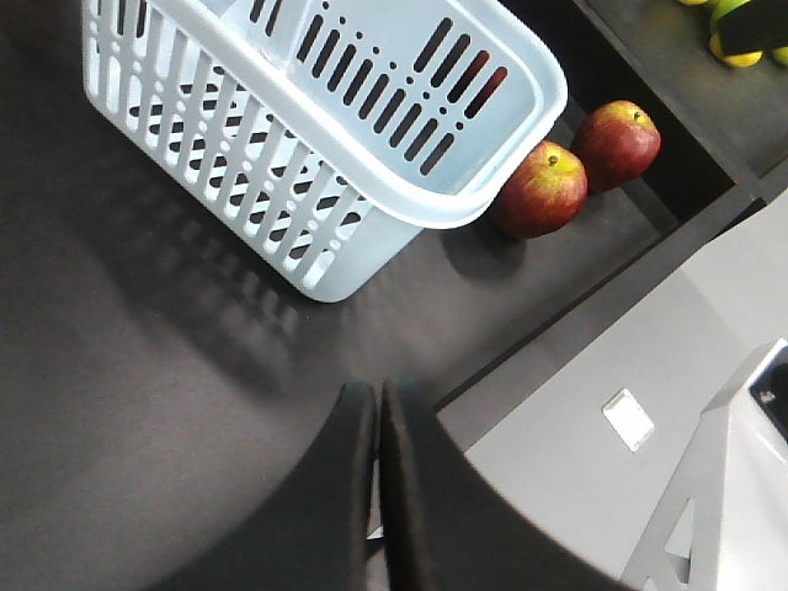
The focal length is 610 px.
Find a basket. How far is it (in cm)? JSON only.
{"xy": [337, 128], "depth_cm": 26.7}
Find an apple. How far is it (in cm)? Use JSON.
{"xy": [546, 191], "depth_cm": 46.0}
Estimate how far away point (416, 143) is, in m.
0.482
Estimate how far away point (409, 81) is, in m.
0.440
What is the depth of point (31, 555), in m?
0.265
